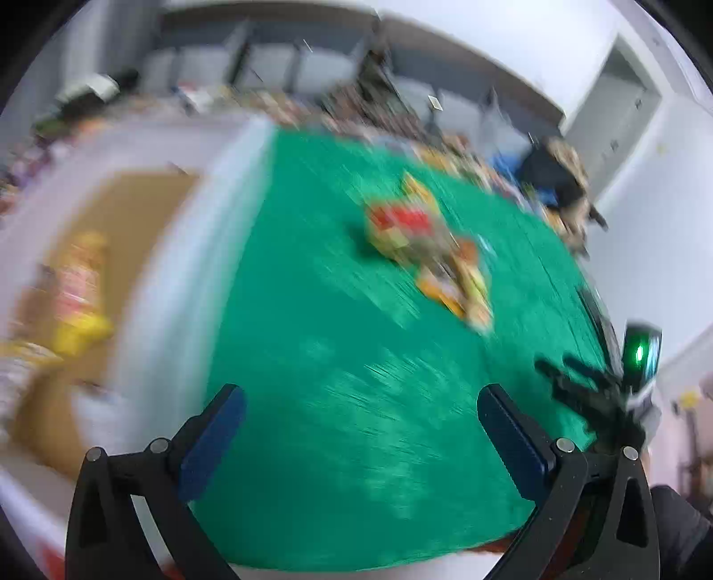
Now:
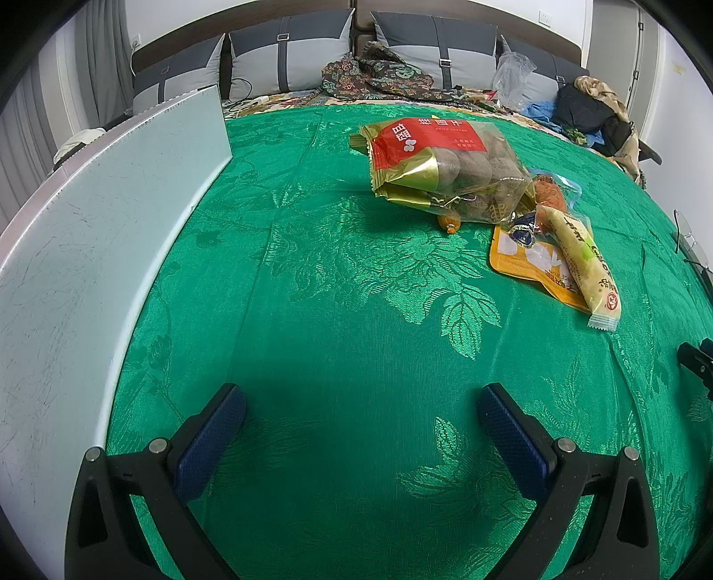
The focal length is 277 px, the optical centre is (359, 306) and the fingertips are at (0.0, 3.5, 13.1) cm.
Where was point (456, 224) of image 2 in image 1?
[405, 263]
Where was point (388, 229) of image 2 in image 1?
[367, 256]
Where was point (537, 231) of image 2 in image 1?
[450, 273]
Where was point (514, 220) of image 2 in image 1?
[437, 266]
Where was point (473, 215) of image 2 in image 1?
[415, 260]
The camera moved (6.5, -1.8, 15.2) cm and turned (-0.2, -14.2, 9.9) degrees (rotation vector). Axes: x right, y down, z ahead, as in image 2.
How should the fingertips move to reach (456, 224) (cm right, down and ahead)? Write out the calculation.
Match in image 1: (405, 263)
Lens distortion: too large to triangulate
Depth ≈ 17.0 cm
Right of the camera ≈ 6.4 cm
Down from the camera ≈ -5.5 cm
Offset = (right, down, depth) - fingertips = (6.4, -5.5, 17.0) - (0.0, 3.5, 13.1) = (6.4, -9.0, 3.9) cm
Would closing now pinch that exact spot? no
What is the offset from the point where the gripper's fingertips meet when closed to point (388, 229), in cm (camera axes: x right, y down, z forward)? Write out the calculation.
Match in image 1: (367, 256)
Lens distortion: small
Corrected for the turn = (367, 256) rotated by (0.2, 14.2, -9.9) degrees = (428, 247)
Shift in x = 428 - 388 = 40 px
Pixels from centre = 428 - 359 = 69 px
Depth = (focal length * move right - pixels from centre * move ahead) / shift = (277 * 6.5 - 69 * 15.2) / 40 = (1800.5 - 1048.8) / 40 = 751.7 / 40 = 18.8 cm
Right of the camera ≈ 2.0 cm
Down from the camera ≈ -5.4 cm
Offset = (right, down, depth) - fingertips = (2.0, -5.4, 18.8) - (0.0, 3.5, 13.1) = (2.0, -8.9, 5.7) cm
Would closing now pinch that exact spot? no
